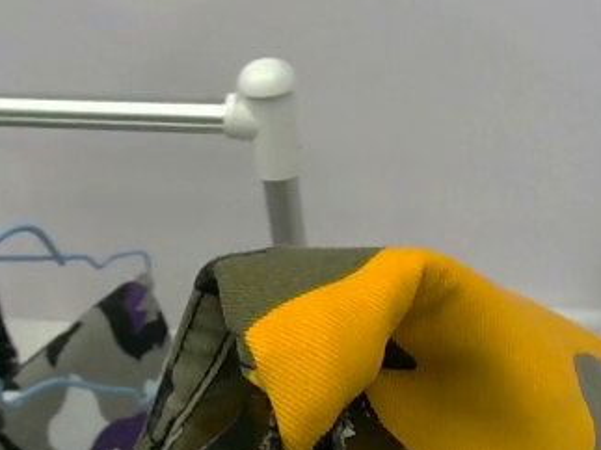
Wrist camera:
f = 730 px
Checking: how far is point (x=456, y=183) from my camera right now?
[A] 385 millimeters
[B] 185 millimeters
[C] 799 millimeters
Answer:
C
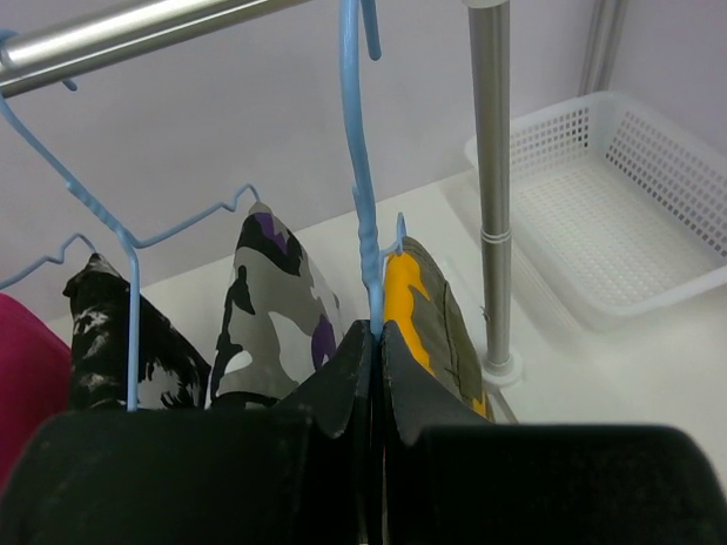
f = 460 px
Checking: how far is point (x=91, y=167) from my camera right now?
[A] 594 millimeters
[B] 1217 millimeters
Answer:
A
